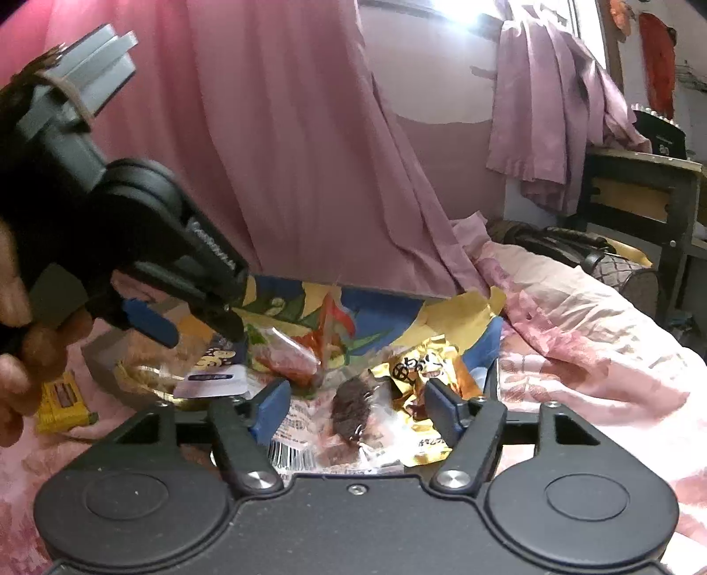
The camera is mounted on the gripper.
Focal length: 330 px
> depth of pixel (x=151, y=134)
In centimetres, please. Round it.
38 centimetres.
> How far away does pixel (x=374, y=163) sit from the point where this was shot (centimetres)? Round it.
Its depth is about 44 centimetres.
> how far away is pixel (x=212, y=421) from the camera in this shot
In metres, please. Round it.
I'd estimate 0.08 metres.
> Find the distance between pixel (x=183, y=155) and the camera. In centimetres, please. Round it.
Maybe 43 centimetres.
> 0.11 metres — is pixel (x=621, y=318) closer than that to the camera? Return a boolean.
false
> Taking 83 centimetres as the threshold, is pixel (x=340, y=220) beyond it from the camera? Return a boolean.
false
